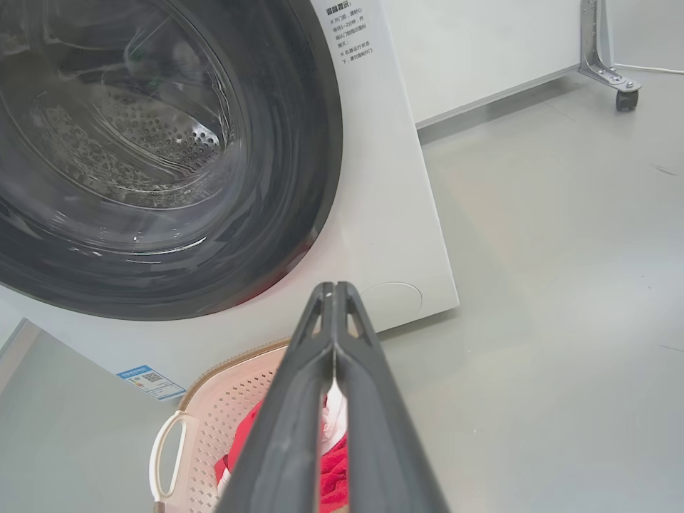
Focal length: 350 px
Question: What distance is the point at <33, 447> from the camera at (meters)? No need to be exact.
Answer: 0.79 meters

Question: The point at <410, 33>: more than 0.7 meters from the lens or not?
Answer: yes

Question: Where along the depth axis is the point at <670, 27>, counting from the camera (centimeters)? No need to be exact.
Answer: 108 centimeters

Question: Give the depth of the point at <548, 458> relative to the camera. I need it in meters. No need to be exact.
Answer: 0.40 meters

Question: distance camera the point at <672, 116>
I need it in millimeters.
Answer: 782 millimeters

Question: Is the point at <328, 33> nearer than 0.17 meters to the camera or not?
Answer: no

